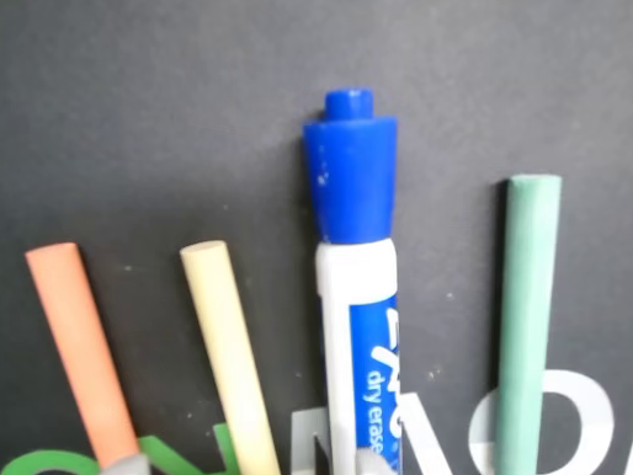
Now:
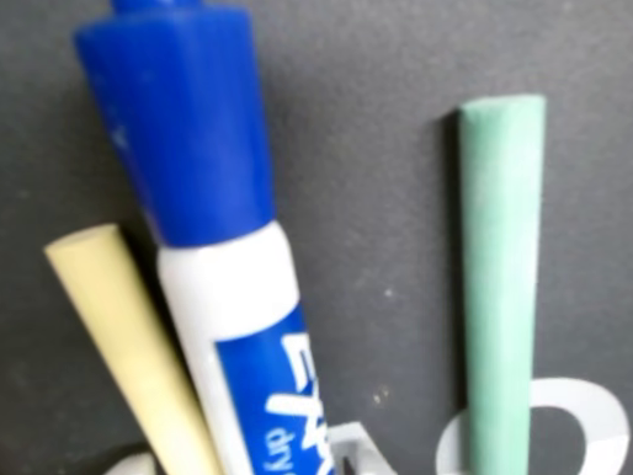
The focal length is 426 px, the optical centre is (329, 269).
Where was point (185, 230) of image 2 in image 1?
[343, 234]
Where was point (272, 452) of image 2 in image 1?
[370, 387]
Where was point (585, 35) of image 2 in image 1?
[587, 142]
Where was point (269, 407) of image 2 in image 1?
[373, 355]
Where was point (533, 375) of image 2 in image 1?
[546, 367]
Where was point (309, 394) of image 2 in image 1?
[396, 353]
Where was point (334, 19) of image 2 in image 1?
[436, 122]
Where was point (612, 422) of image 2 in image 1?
[601, 411]
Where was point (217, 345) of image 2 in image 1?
[350, 307]
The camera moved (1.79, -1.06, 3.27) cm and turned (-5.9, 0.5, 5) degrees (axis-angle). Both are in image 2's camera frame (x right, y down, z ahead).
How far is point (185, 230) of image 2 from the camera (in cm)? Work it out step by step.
Same point in image 1: (343, 234)
Lens distortion: small
With the camera's turn undone = (343, 234) rotated by (5.9, -0.5, -5) degrees = (334, 188)
Parallax in x = 334 - 185 = 149 px
Pixels from centre = 334 - 329 = 5 px
Depth = (focal length * move right - pixels from centre * move ahead) / parallax = (426 * 1.79 - 5 * 3.27) / 149 = (762.54 - 16.35) / 149 = 746.19 / 149 = 5.0 cm
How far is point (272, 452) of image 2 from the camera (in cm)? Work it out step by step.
Same point in image 1: (370, 387)
Lens distortion: small
With the camera's turn undone = (370, 387) rotated by (5.9, -0.5, -5) degrees = (373, 337)
Parallax in y = 337 - 452 = -115 px
Pixels from centre = 337 - 269 = 68 px
Depth = (focal length * move down - pixels from centre * move ahead) / parallax = (426 * (-1.06) - 68 * 3.27) / (-115) = (-451.56 - 222.36) / (-115) = -673.92 / (-115) = 5.9 cm
